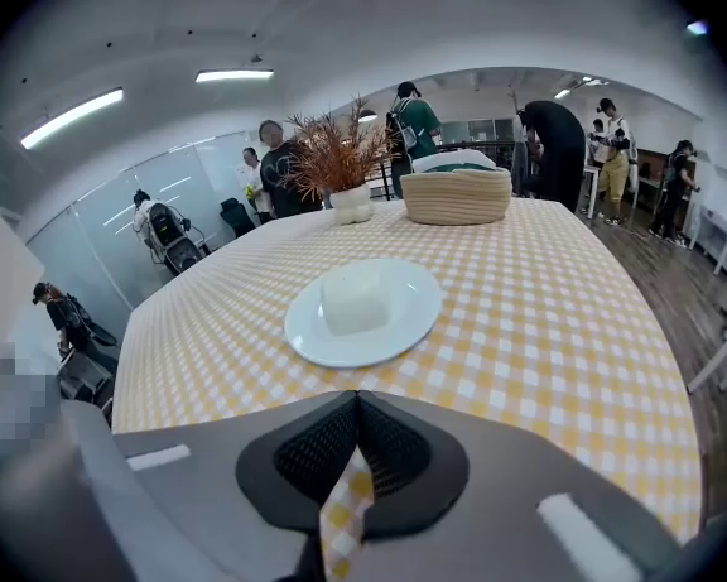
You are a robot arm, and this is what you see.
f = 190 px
- point (412, 258) z distance from camera: 24.8 cm
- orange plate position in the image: no orange plate visible
- point (366, 317) compared to point (423, 336), nearer: point (423, 336)
